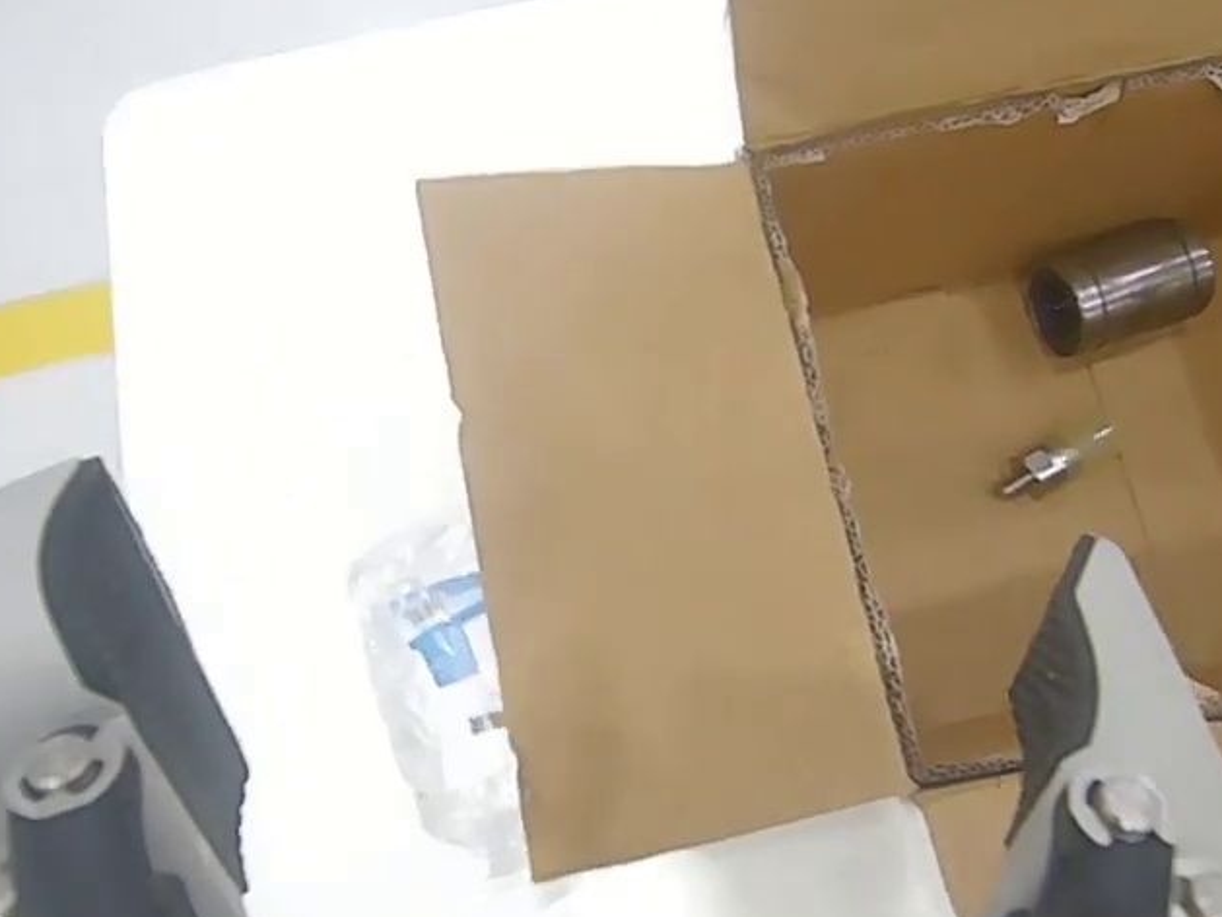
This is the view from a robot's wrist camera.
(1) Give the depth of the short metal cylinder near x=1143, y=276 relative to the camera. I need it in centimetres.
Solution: Its depth is about 43.9 centimetres.
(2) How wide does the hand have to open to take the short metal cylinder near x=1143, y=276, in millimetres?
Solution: Somewhere near 50 millimetres.
